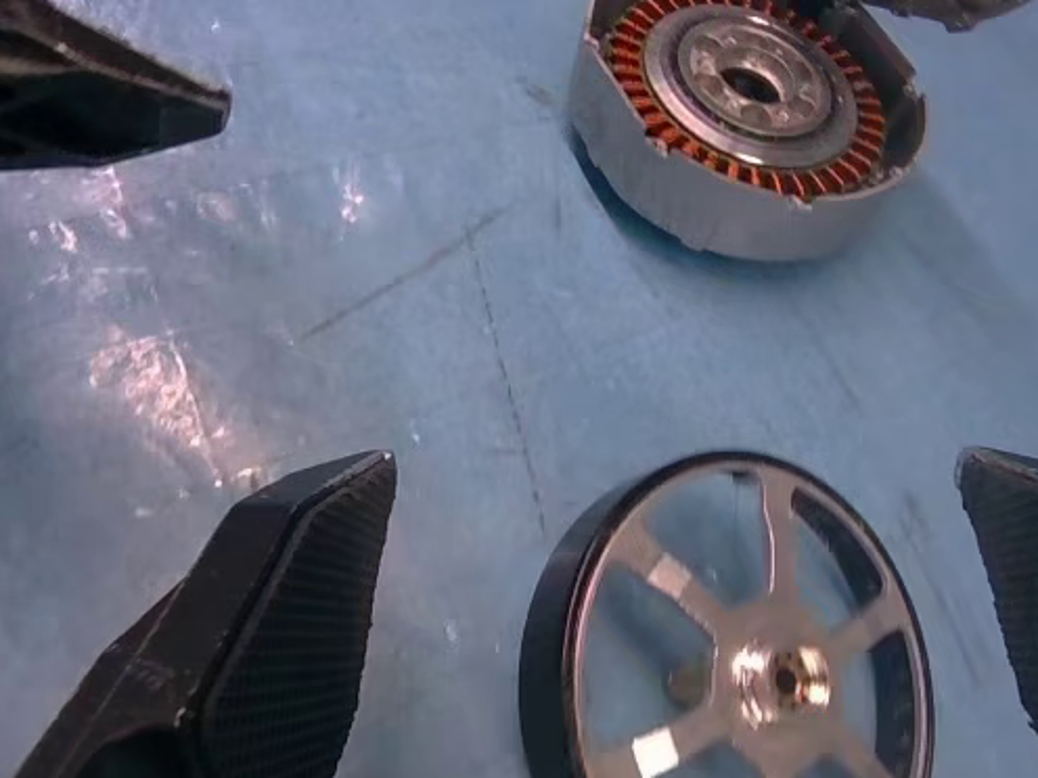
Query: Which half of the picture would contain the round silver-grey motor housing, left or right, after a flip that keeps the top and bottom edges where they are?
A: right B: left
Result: B
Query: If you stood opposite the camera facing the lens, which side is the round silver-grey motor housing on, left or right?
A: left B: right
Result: A
